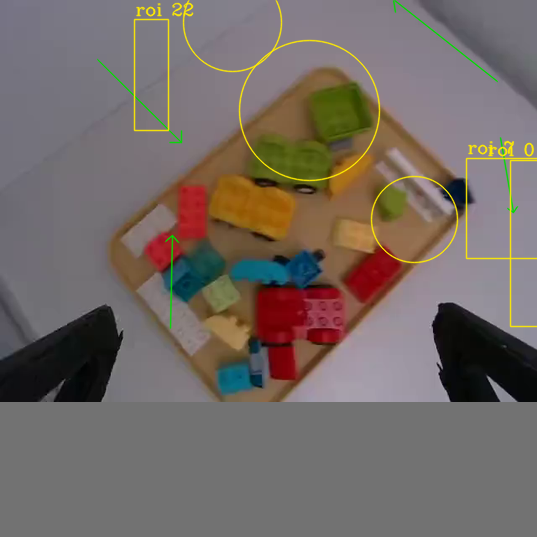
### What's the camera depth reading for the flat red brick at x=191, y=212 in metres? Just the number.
0.392

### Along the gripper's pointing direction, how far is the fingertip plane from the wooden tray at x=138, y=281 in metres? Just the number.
0.230

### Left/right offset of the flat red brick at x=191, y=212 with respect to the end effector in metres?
left by 0.101

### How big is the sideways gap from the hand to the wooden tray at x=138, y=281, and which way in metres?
left by 0.159

